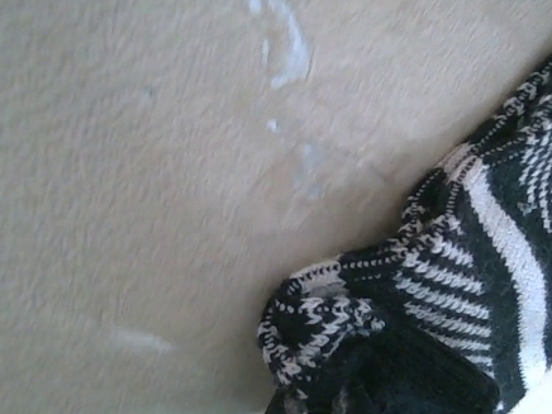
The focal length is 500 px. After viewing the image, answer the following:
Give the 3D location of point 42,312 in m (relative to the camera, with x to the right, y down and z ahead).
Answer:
(-0.033, 0.015, 0.072)

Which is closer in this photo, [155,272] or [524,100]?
[155,272]

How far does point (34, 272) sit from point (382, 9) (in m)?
0.070

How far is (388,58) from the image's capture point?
0.089 meters

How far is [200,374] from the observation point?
0.089m

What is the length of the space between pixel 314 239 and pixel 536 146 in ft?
0.171

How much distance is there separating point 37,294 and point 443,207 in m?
0.071

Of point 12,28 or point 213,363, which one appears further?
point 213,363

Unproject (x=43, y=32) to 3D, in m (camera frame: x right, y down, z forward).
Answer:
(-0.029, -0.021, 0.063)

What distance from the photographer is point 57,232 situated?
0.231ft

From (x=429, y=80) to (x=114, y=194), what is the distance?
0.204 ft

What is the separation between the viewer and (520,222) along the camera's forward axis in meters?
0.104

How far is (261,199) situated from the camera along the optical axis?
85 millimetres

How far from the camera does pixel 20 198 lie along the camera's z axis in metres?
0.067

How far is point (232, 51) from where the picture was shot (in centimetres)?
7.5

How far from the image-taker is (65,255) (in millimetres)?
72

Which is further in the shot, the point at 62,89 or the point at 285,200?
the point at 285,200

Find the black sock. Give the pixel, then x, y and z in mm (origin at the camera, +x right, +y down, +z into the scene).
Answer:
[542,214], at (60, 2, 107)
